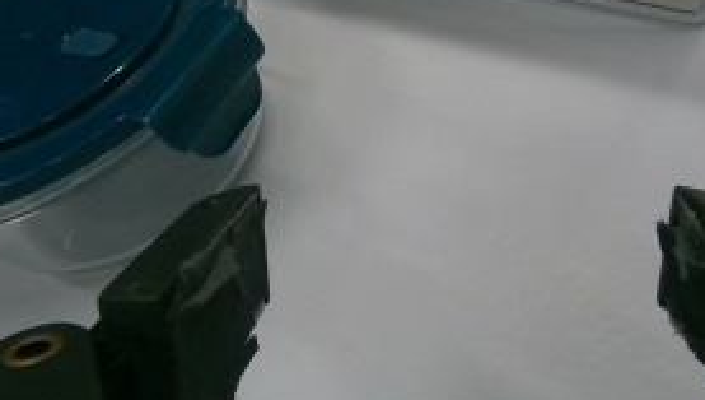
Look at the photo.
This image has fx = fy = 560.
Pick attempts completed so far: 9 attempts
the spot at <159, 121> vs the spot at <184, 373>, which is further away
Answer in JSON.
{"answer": "spot at <159, 121>"}
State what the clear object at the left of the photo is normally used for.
Storing food
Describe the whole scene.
A round, clear container with a dark blue lid sits on a white surface at the upper left. Two dark, worn gripper fingers reach in from the left and right sides, with empty surface between them. Part of a light-coloured object with an edge shows at the top right corner.
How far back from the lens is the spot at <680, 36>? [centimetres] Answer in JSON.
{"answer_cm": 21.1}
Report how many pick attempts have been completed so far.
9 attempts
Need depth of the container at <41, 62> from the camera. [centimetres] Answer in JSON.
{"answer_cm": 19.0}
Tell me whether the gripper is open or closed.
Open
